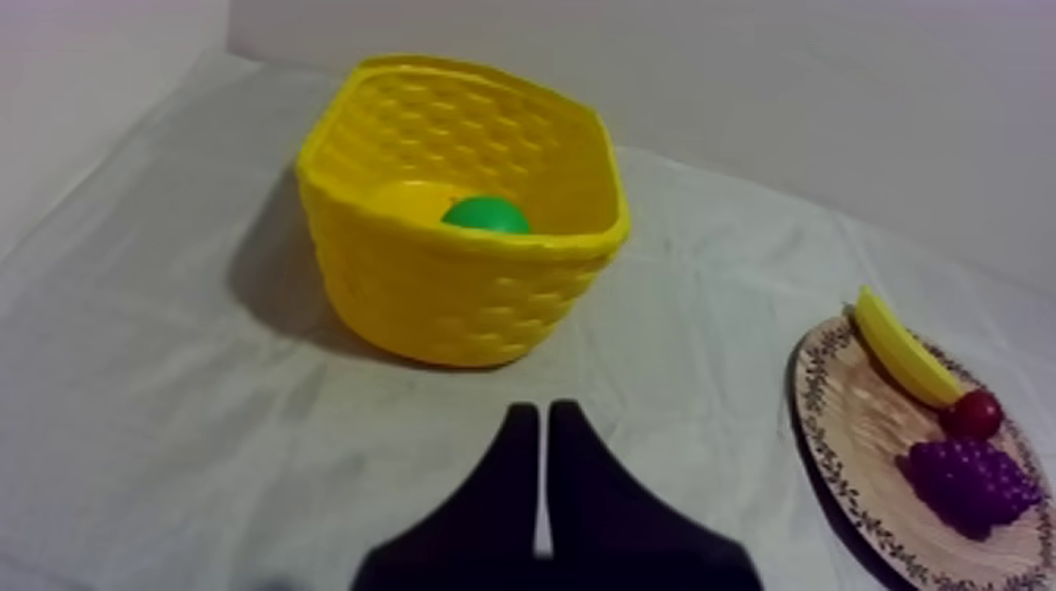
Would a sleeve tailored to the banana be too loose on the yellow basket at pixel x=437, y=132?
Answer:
no
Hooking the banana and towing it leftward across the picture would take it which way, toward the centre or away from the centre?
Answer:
toward the centre
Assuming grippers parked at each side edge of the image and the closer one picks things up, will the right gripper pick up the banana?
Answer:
yes
